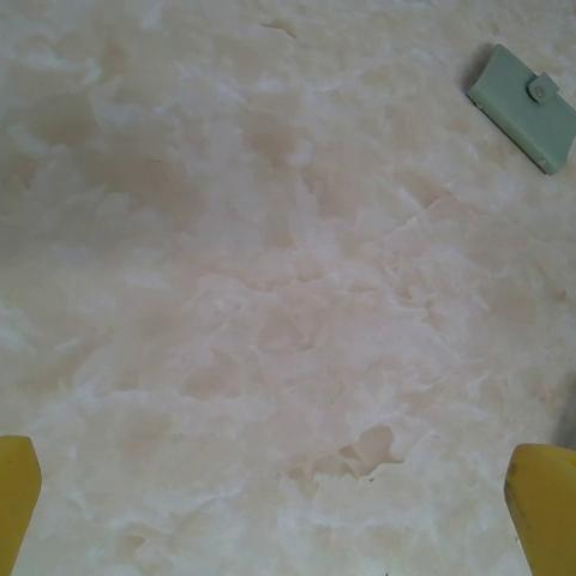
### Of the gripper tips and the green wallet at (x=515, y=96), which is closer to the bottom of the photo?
the gripper tips

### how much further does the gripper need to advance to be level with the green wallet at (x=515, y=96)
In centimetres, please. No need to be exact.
37

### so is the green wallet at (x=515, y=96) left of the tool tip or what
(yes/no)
no

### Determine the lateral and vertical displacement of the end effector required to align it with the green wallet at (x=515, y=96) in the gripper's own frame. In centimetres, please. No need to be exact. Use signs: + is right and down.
(21, -5)

